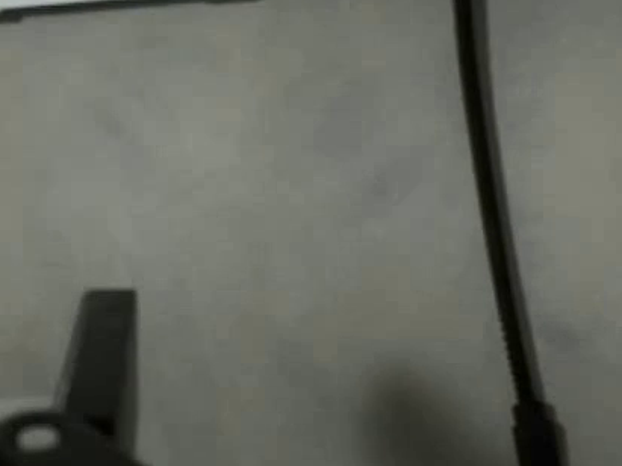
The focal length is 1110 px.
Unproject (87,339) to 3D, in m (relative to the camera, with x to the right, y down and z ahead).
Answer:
(-0.028, 0.013, 0.138)

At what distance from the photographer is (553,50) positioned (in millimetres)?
233

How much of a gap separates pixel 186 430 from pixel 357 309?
0.047 meters

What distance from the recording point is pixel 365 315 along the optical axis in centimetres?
24.3

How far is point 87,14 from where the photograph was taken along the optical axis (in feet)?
0.743

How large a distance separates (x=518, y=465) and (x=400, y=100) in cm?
8.6

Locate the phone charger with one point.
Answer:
(471,55)

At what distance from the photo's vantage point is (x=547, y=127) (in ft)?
0.774

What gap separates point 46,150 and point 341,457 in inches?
3.70

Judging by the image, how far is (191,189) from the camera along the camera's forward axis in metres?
0.235

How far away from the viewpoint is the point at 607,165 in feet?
0.782

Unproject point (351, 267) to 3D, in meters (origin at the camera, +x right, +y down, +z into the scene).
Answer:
(0.009, 0.007, 0.241)

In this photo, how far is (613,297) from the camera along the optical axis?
0.803 ft

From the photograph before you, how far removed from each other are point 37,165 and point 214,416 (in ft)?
0.222

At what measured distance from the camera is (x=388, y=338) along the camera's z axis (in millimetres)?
245
